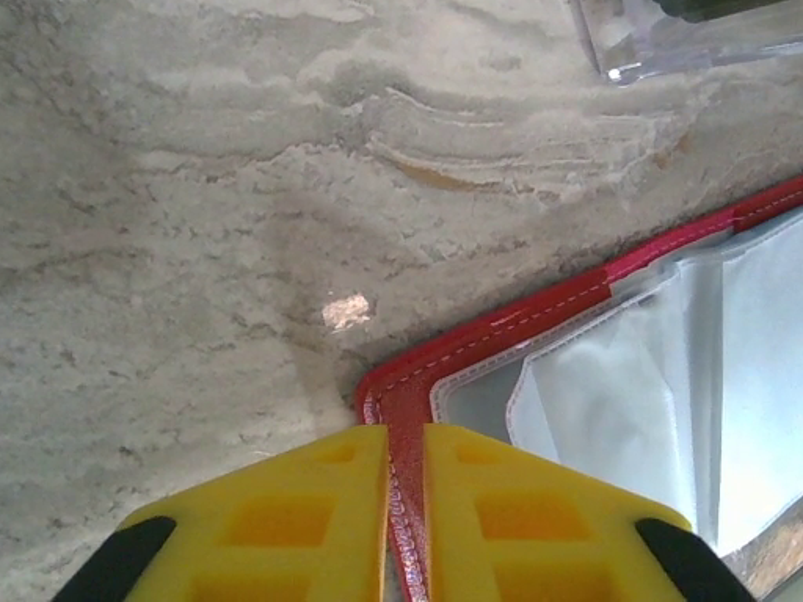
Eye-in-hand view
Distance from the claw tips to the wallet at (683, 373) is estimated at 9 centimetres.
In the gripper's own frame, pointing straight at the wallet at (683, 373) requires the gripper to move down.
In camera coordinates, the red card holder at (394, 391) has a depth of 11 centimetres.
